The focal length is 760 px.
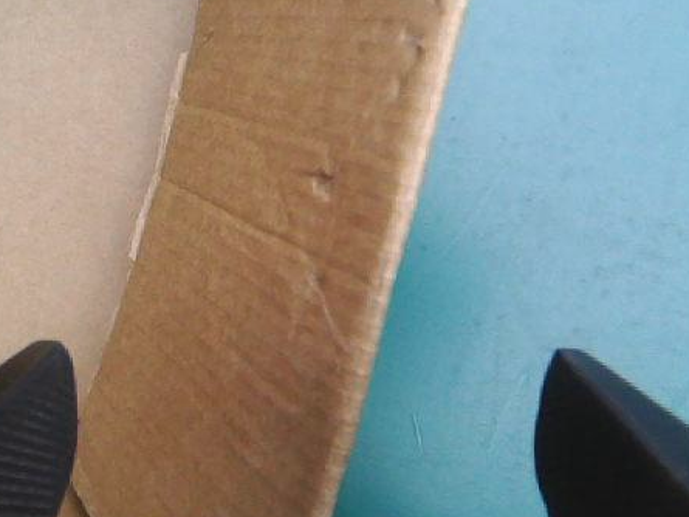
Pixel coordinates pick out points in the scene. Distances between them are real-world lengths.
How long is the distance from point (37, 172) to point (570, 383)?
17.8cm

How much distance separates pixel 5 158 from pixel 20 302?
0.147 feet

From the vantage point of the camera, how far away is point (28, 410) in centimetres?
10.2

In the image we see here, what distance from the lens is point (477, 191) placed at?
0.230 metres

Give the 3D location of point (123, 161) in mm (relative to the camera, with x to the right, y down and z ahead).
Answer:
(-68, -29, 229)

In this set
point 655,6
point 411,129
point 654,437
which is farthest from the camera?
point 655,6

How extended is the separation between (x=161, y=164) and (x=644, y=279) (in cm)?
14.6

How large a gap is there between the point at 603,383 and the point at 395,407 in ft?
0.435

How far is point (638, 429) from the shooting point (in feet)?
0.320

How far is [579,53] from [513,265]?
65 millimetres

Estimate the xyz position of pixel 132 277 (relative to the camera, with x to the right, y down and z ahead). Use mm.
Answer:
(-63, 6, 227)

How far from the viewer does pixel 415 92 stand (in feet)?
0.397

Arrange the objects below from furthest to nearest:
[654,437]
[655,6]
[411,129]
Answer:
[655,6] > [411,129] > [654,437]

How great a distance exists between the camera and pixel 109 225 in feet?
0.759

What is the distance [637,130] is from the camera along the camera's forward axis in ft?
0.745

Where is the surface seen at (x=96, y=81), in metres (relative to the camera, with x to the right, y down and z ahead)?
(-0.075, -0.054, 0.226)

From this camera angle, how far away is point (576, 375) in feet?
0.366

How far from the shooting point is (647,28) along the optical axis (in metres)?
0.223

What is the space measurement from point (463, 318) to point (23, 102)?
14.9 centimetres

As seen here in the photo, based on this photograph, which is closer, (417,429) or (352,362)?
(352,362)

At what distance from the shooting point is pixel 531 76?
225mm

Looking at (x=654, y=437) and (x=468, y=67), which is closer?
(x=654, y=437)

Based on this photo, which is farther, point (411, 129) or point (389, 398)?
point (389, 398)
